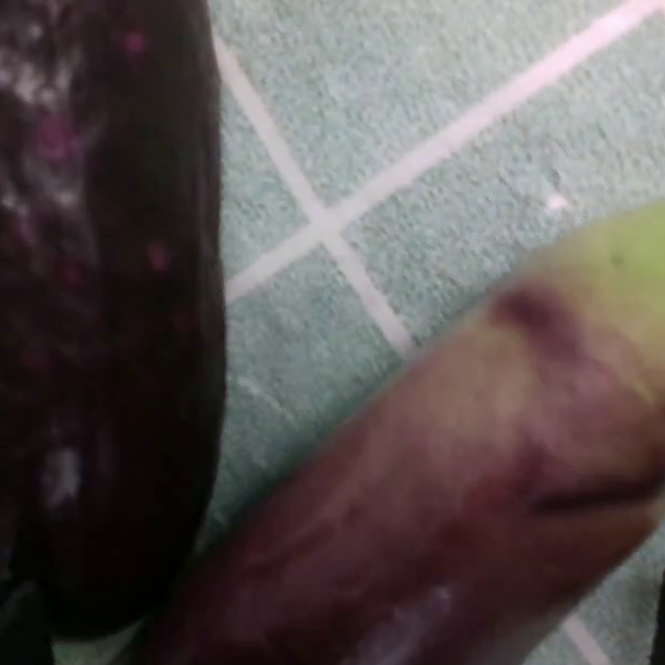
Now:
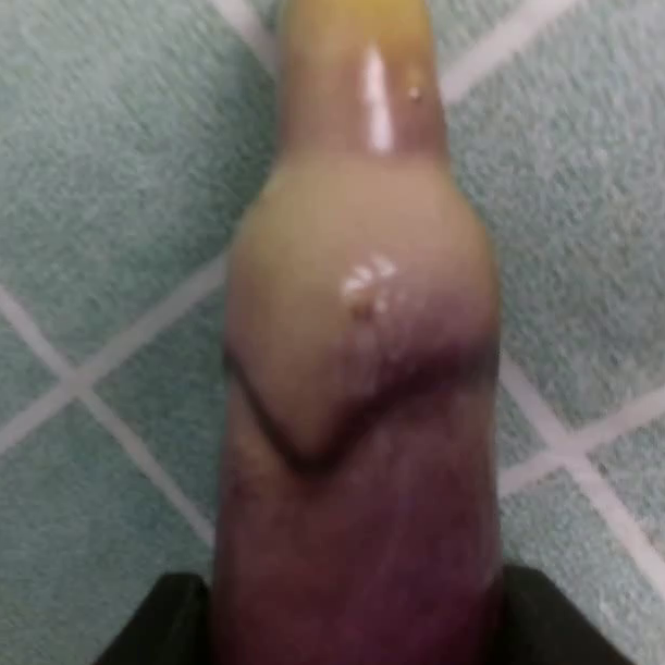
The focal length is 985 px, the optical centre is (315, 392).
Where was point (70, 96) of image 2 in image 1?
out of view
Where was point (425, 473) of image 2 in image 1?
moved
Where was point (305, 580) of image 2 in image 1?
moved
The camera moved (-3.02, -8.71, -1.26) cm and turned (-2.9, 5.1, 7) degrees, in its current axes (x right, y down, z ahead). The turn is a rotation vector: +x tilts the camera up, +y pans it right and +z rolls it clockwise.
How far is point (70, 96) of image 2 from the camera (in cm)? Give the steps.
Match in image 1: out of view, so can't triangulate
Depth ≈ 10.5 cm
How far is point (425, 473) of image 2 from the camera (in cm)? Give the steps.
Match in image 1: it moved, so can't triangulate
Depth ≈ 8.6 cm
